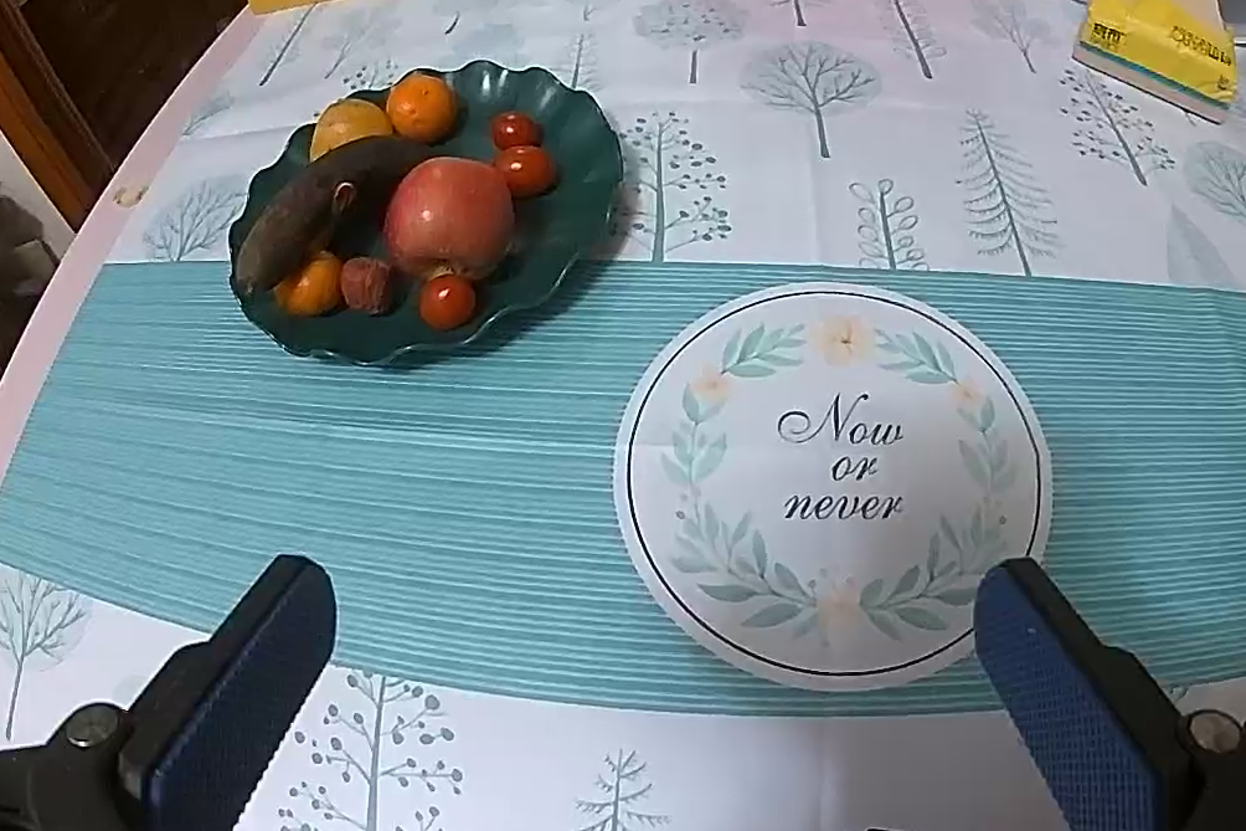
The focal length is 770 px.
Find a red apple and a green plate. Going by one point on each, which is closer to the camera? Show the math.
Red apple: pixel (447, 220), depth ≈ 35.7 cm
Green plate: pixel (564, 226), depth ≈ 41.4 cm
Compare the depths: 35.7 < 41.4
Closer: red apple
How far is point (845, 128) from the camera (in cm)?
46.5
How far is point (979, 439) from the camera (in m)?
0.335
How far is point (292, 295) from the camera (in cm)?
37.7
